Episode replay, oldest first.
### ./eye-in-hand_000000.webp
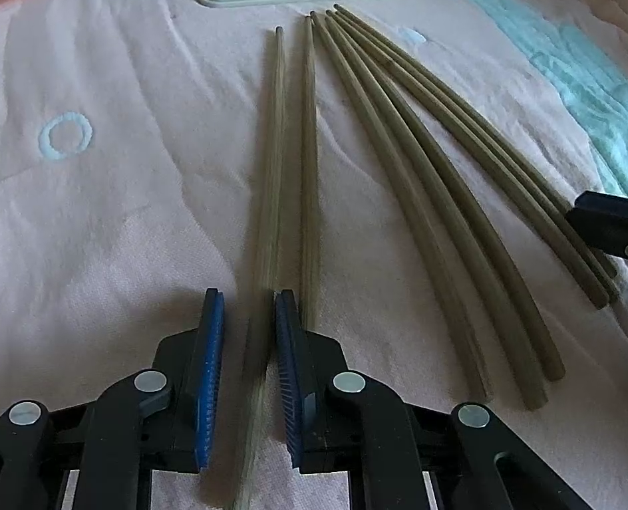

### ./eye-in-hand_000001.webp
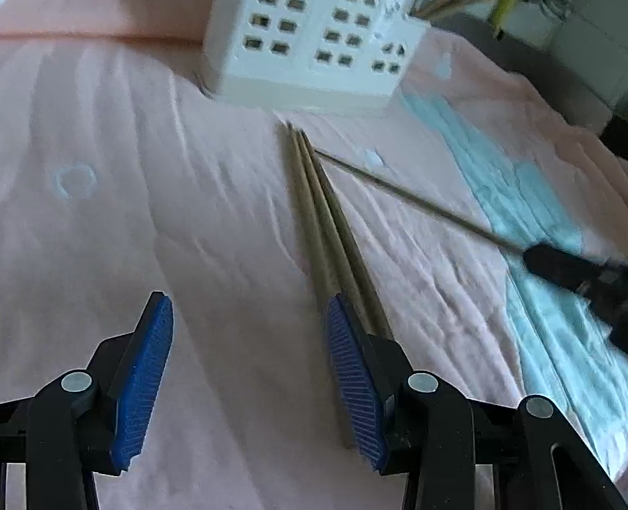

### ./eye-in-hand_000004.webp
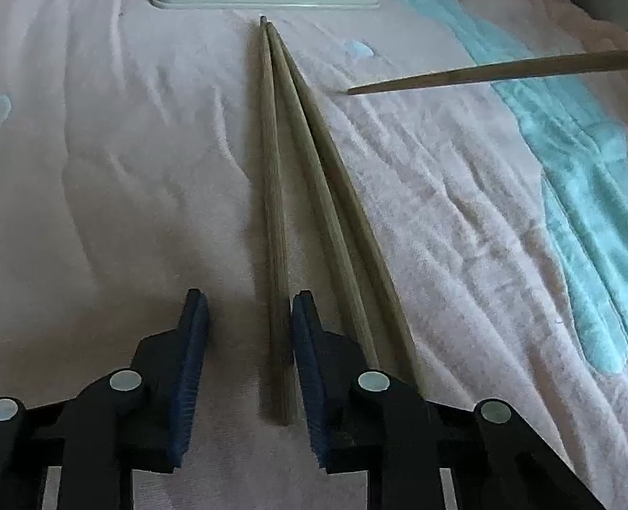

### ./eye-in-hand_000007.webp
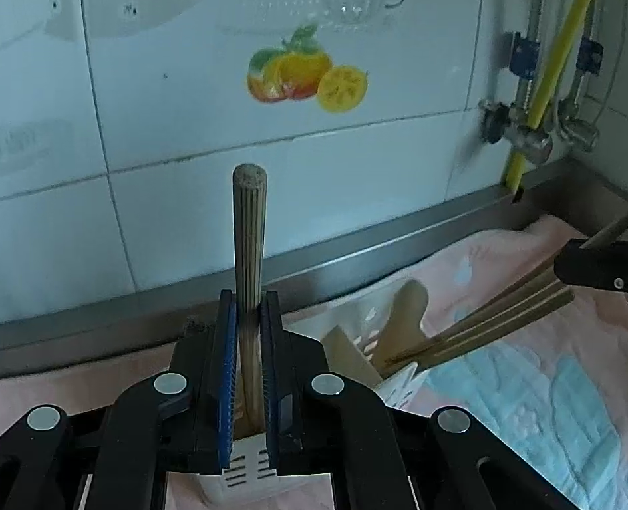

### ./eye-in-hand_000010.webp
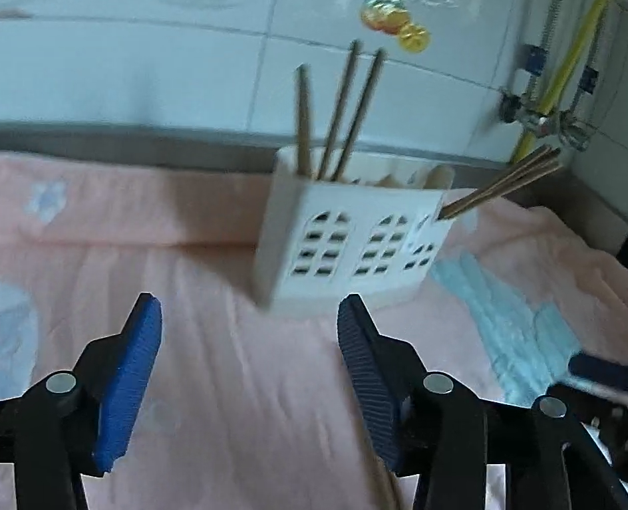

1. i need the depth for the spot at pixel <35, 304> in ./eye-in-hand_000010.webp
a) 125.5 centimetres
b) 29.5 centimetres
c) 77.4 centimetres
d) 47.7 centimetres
b) 29.5 centimetres
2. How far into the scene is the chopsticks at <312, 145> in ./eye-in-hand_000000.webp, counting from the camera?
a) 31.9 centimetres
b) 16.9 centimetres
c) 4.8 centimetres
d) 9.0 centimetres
b) 16.9 centimetres
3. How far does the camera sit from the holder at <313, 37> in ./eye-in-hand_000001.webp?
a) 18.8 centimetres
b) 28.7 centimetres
b) 28.7 centimetres
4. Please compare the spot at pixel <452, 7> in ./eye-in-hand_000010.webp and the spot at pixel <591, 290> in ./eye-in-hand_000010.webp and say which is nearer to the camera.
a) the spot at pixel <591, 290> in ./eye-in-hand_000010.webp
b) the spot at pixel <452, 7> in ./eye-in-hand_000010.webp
b) the spot at pixel <452, 7> in ./eye-in-hand_000010.webp
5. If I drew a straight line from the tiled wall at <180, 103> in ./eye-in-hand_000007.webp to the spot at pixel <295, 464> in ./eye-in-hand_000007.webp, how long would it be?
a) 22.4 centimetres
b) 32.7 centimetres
a) 22.4 centimetres
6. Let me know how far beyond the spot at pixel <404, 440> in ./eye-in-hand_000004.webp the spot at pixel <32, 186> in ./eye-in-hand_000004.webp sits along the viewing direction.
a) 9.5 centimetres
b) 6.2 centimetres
b) 6.2 centimetres
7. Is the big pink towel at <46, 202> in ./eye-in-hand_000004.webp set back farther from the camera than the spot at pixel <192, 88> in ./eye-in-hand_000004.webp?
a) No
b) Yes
a) No
